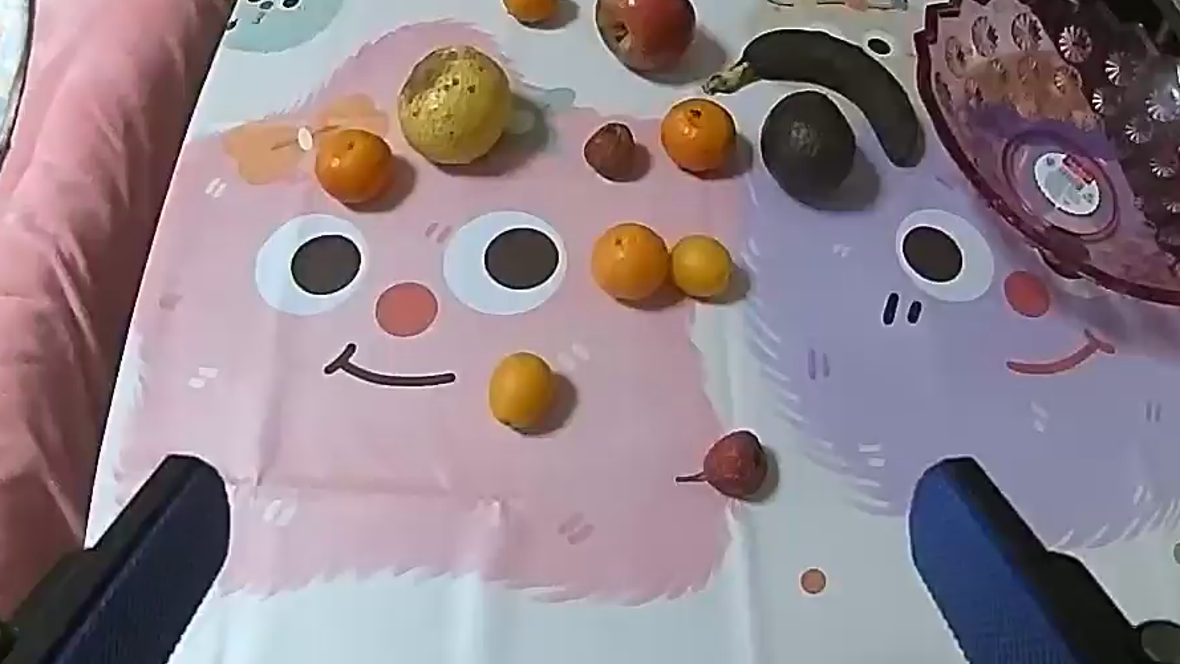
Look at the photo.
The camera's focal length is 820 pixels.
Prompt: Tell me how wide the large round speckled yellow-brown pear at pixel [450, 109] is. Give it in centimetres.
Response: Approximately 6.5 cm.

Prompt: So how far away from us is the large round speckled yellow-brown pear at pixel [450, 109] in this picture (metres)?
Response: Approximately 0.460 m.

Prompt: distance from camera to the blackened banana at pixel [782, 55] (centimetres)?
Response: Approximately 53.2 cm.

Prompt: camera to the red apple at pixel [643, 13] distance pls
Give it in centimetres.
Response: Approximately 50.3 cm.

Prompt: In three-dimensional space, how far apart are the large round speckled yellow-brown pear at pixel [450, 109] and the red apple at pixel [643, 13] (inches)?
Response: Approximately 5.5 in.

